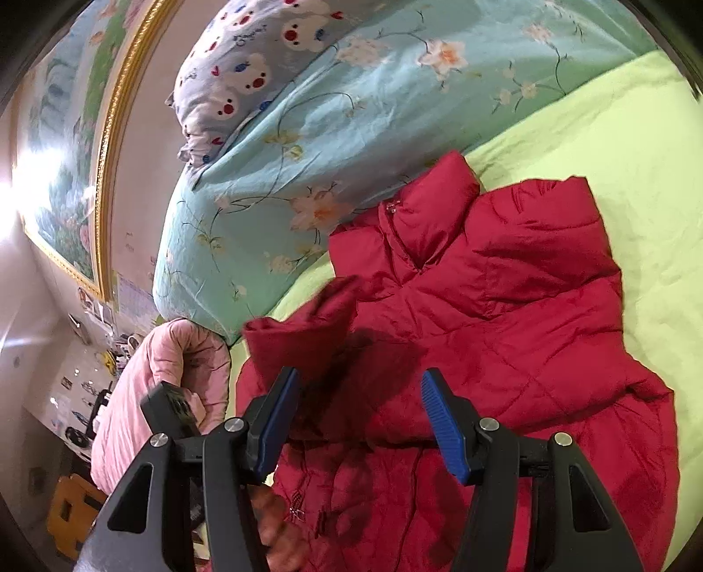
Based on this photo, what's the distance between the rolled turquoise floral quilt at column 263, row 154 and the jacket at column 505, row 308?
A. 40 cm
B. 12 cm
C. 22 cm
A.
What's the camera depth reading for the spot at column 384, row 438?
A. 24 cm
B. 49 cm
A.
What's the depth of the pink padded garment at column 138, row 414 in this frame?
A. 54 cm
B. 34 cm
A.
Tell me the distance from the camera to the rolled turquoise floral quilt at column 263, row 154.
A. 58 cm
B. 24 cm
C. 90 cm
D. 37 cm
D.
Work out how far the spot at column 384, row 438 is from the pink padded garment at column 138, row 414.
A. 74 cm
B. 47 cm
A.
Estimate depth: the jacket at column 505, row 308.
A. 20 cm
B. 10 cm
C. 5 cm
A.
